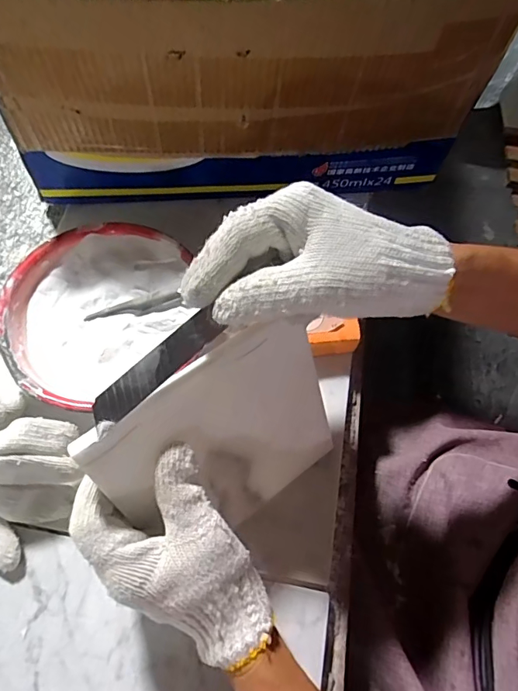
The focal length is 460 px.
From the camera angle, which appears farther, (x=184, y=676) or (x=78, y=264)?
(x=78, y=264)

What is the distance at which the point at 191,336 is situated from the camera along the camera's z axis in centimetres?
25.1

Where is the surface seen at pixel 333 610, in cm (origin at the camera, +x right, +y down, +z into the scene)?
(5.4, 19.9, 34.9)

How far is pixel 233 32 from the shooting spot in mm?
306

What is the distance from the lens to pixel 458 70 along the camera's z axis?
36.1cm

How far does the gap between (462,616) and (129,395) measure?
1.026 ft

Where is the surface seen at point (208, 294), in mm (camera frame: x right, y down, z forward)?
(-28, -28, 242)

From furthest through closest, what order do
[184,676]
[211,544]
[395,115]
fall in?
[395,115], [184,676], [211,544]

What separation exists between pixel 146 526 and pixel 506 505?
0.295 m

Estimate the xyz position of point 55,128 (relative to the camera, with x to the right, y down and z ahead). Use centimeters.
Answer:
(-17.2, -18.2, 37.3)

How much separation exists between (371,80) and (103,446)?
0.332 meters

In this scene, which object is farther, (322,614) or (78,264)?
(78,264)

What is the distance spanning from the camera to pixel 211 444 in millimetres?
290

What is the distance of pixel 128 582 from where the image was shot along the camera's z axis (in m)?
0.248

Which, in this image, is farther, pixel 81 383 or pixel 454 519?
pixel 454 519

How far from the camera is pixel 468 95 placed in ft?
1.265

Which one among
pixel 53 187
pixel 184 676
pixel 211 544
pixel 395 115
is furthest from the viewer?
pixel 53 187

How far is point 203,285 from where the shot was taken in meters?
0.239

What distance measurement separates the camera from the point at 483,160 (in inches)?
55.48

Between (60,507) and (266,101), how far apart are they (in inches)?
13.79

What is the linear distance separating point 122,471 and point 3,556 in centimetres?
14.8

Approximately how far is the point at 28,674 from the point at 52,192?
39.9cm

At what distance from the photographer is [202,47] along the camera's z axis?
12.33 inches
